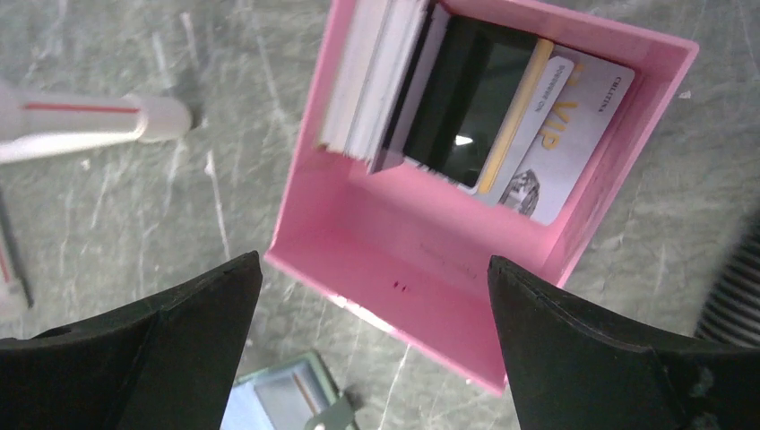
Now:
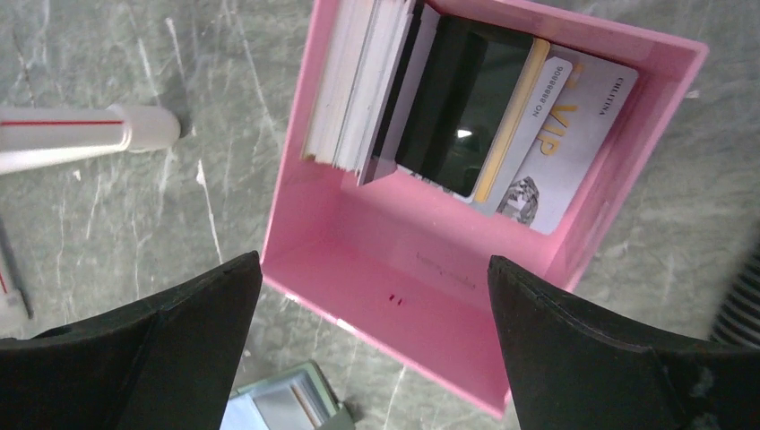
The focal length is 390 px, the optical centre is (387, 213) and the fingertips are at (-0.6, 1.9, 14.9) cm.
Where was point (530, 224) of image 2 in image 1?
[530, 215]
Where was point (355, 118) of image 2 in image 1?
[367, 109]
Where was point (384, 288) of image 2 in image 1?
[388, 276]
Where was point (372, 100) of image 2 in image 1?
[384, 92]
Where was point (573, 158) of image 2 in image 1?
[572, 152]
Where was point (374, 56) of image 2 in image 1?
[388, 50]
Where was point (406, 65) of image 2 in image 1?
[417, 61]
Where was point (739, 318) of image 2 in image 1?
[728, 306]
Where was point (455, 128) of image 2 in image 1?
[461, 123]
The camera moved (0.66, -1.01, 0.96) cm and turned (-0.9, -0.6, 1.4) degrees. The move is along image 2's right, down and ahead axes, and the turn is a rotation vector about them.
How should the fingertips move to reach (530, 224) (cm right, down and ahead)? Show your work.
Same point in image 1: (530, 215)
Lens distortion: small
With the camera's turn undone = (530, 215) rotated by (0.9, 0.6, -1.4) degrees = (535, 205)
Disparity in y = 205 - 224 = -19 px
Pixels from centre = 205 - 213 = -8 px
Depth = (focal length × move down - pixels from centre × move ahead) / disparity = (390 × (-1.01) - (-8) × 0.96) / (-19) = (-393.9 - (-7.68)) / (-19) = -386.22 / (-19) = 20.3 cm
Right of the camera = (x - centre x) × depth / focal length = (530 - 387) × 20.3 / 390 = 7.4 cm
Down from the camera = (y - centre y) × depth / focal length = (224 - 213) × 20.3 / 390 = 0.6 cm
Offset = (right, down, depth) - fingertips = (7.4, 0.6, 20.3) - (-0.6, 1.9, 14.9) = (8.0, -1.3, 5.4) cm
Between the fingers? no
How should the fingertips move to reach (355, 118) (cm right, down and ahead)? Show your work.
Same point in image 1: (367, 109)
Lens distortion: small
With the camera's turn undone = (367, 109) rotated by (0.9, 0.6, -1.4) degrees = (368, 103)
Disparity in y = 103 - 118 = -15 px
Pixels from centre = 103 - 213 = -110 px
Depth = (focal length × move down - pixels from centre × move ahead) / disparity = (390 × (-1.01) - (-110) × 0.96) / (-15) = (-393.9 - (-105.6)) / (-15) = -288.3 / (-15) = 19.2 cm
Right of the camera = (x - centre x) × depth / focal length = (355 - 387) × 19.2 / 390 = -1.6 cm
Down from the camera = (y - centre y) × depth / focal length = (118 - 213) × 19.2 / 390 = -4.7 cm
Offset = (right, down, depth) - fingertips = (-1.6, -4.7, 19.2) - (-0.6, 1.9, 14.9) = (-1.0, -6.6, 4.3) cm
Between the fingers? no
